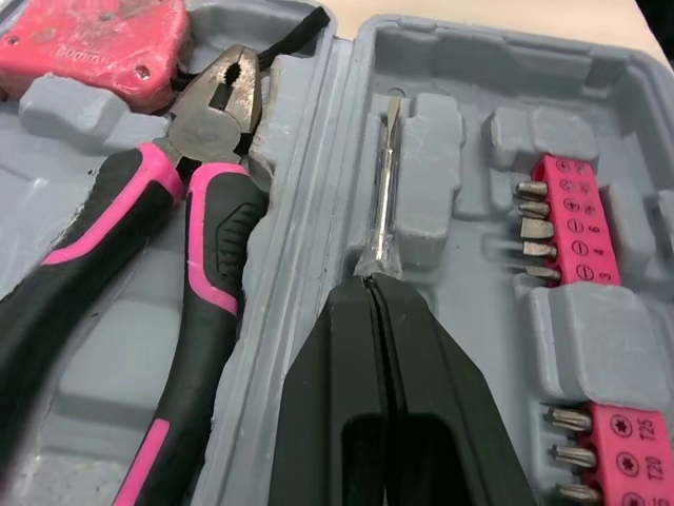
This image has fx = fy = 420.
How far into the scene is the point at [219, 374], counting from the camera? Tell me briefly.
Answer: Its depth is about 0.096 meters.
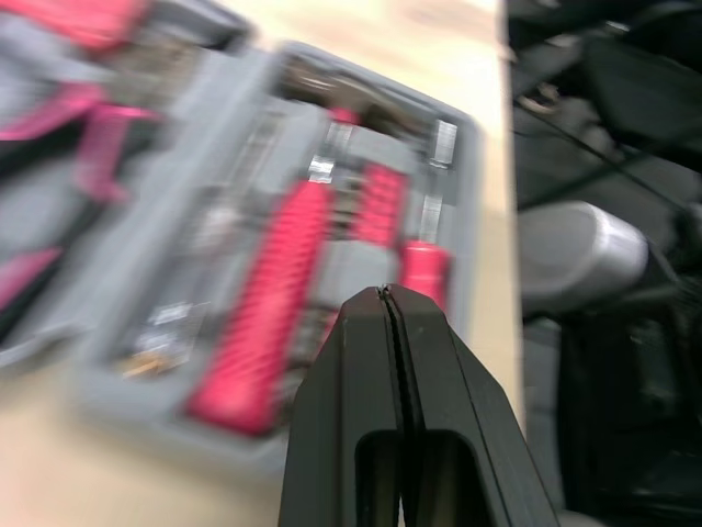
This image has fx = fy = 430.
How far into the scene is the point at [368, 382], counting from the camera? Tell me briefly.
Answer: Its depth is about 0.063 meters.
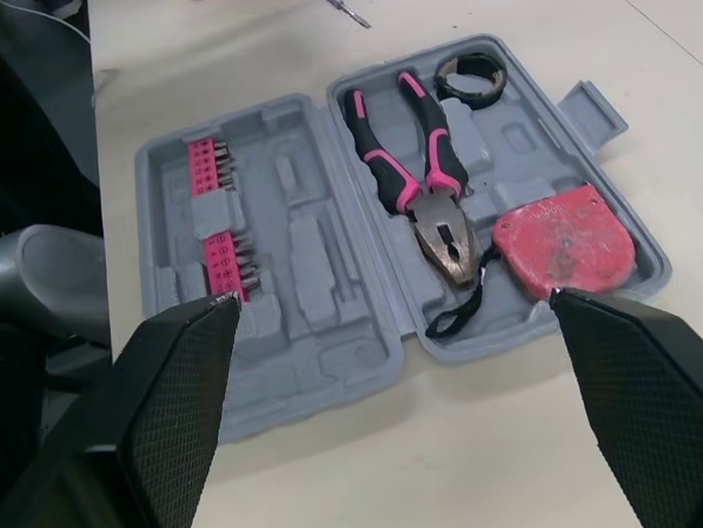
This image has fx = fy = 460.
How far into the scene is the point at [636, 150], counting from the camera? Tell me briefly.
Answer: Its depth is about 0.263 meters.
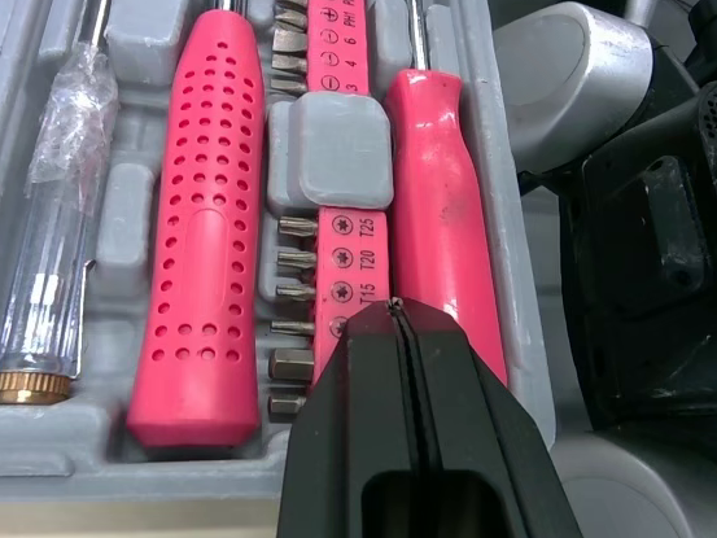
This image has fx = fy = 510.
How far into the scene is the point at [12, 236], counting from the camera? Tell me briefly.
Answer: Its depth is about 0.094 meters.
